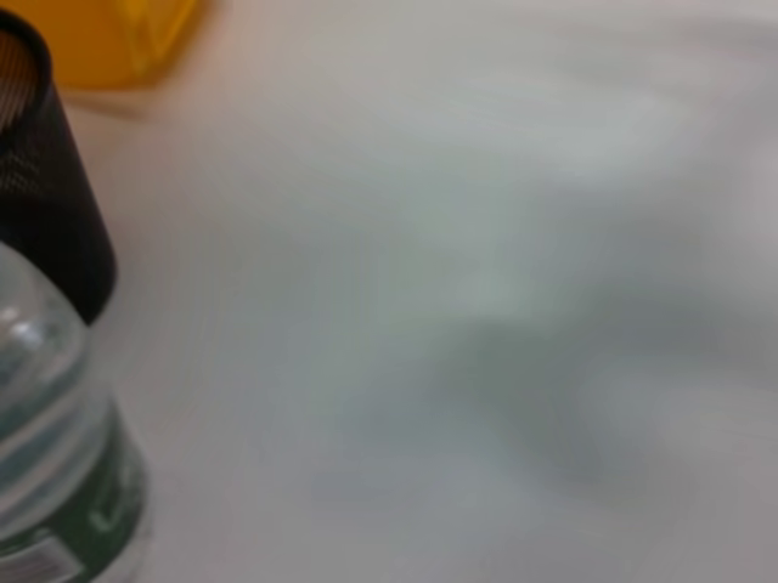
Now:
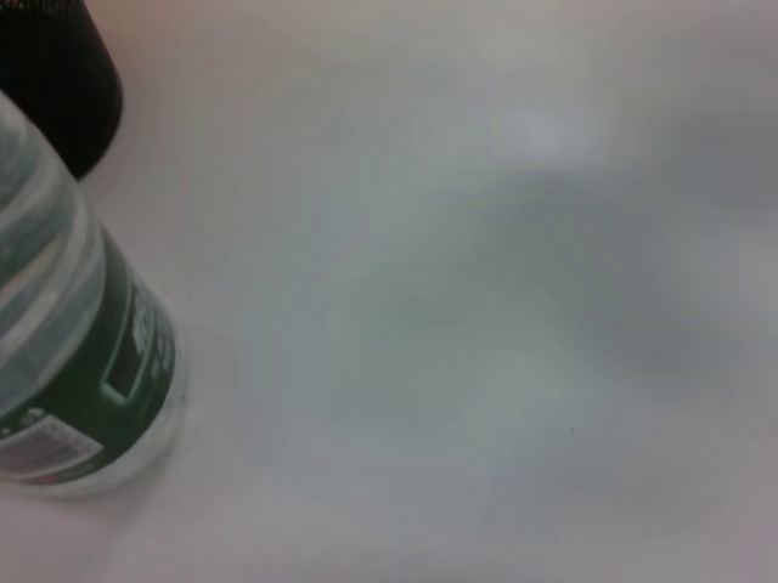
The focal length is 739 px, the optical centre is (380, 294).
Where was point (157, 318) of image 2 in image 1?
[136, 459]
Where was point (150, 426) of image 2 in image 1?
[120, 555]
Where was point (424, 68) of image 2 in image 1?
[372, 254]
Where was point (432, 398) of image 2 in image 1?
[368, 538]
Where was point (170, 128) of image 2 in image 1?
[156, 294]
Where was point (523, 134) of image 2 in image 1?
[451, 311]
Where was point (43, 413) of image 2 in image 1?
[46, 534]
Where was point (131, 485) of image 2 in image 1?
out of view
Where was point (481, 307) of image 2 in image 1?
[413, 457]
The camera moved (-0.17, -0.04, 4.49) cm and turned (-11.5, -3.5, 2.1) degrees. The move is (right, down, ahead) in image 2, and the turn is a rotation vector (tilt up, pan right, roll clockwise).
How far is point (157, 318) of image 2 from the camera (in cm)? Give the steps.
Match in image 1: (136, 459)
Lens distortion: small
Corrected for the turn = (136, 459) rotated by (11.5, 3.5, -2.1) degrees = (194, 314)
Shift in x = 194 - 157 = 37 px
Pixels from centre = 194 - 380 = -186 px
Depth = (focal length * move right - pixels from centre * move ahead) / shift = (739 * (-0.17) - (-186) * 4.49) / 37 = (-125.63 - (-835.14)) / 37 = 709.51 / 37 = 19.2 cm
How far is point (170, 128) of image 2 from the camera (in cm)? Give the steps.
Match in image 1: (156, 294)
Lens distortion: small
Corrected for the turn = (156, 294) rotated by (11.5, 3.5, -2.1) degrees = (198, 152)
Shift in x = 198 - 170 = 28 px
Pixels from centre = 198 - 380 = -182 px
Depth = (focal length * move right - pixels from centre * move ahead) / shift = (739 * (-0.17) - (-182) * 4.49) / 28 = (-125.63 - (-817.18)) / 28 = 691.55 / 28 = 24.7 cm
